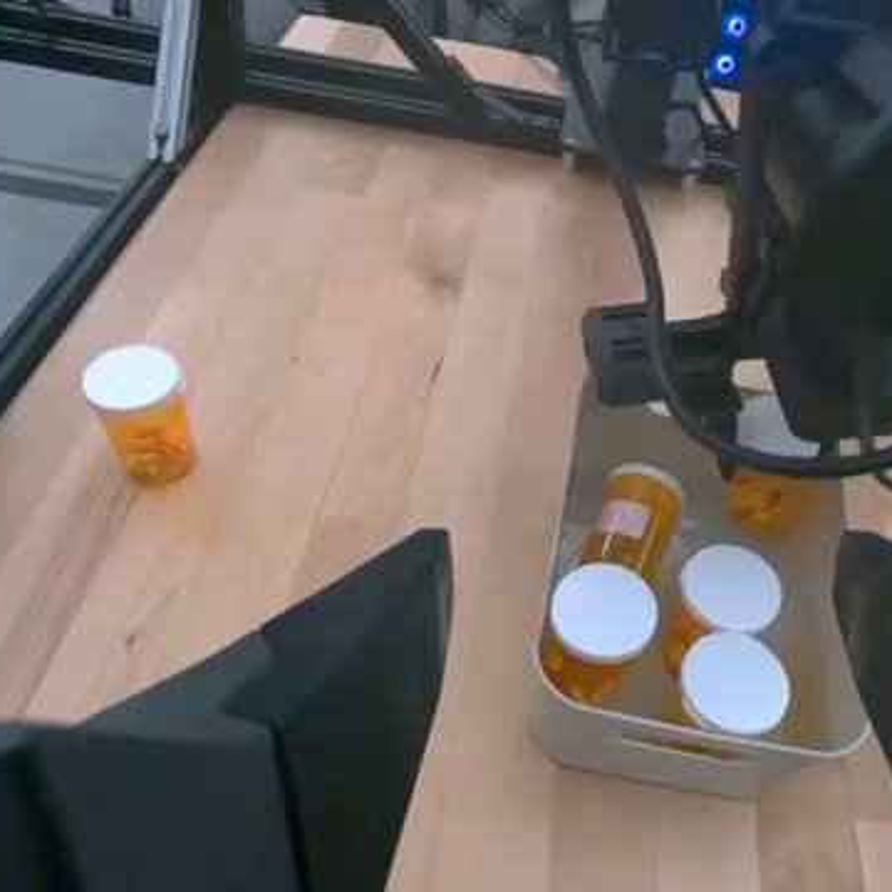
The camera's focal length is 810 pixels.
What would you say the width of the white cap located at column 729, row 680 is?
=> 0.044 m
